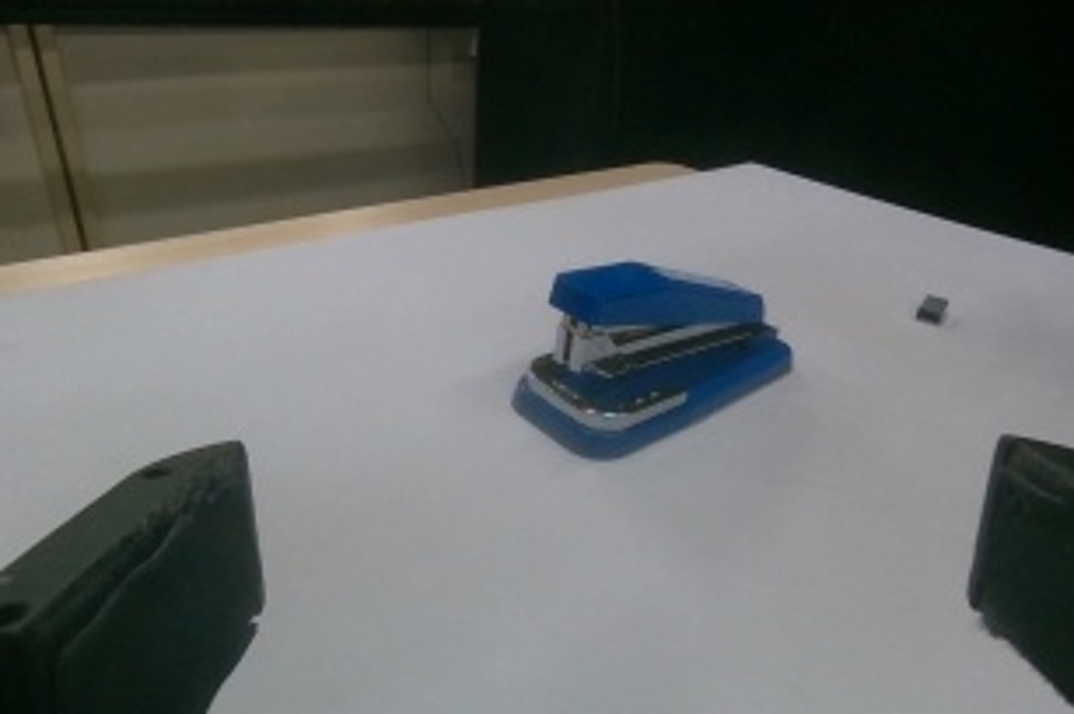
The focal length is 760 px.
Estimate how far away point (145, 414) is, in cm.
27.7
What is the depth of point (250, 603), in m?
0.082
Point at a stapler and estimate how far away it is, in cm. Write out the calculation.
Location: (669, 348)
Endpoints: (516, 407), (741, 287)
Span in pixels = √((741 - 516)² + (407 - 287)²) = 255 px
Physical span ≈ 10.7 cm
Depth = focal length × physical span / span in pixels = 760 × 10.7 / 255 = 31.9 cm
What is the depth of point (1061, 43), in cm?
77.1
